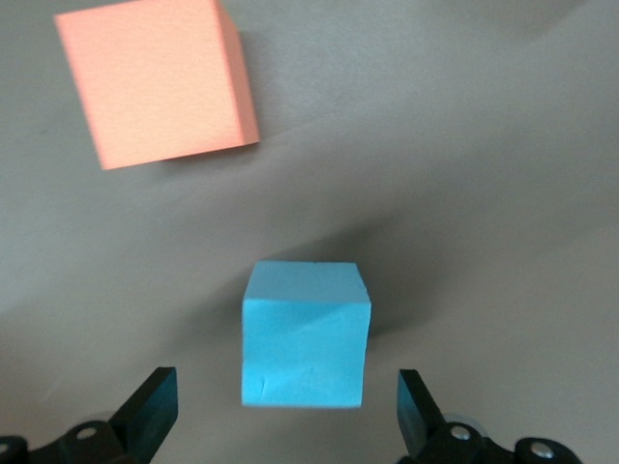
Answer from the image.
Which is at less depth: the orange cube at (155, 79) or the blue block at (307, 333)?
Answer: The orange cube
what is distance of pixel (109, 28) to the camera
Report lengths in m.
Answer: Approximately 0.141 metres
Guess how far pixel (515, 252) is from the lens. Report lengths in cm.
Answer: Approximately 23.5 centimetres
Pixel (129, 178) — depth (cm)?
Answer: Approximately 21.9 centimetres
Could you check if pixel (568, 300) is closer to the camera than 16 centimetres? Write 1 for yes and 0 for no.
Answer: 0
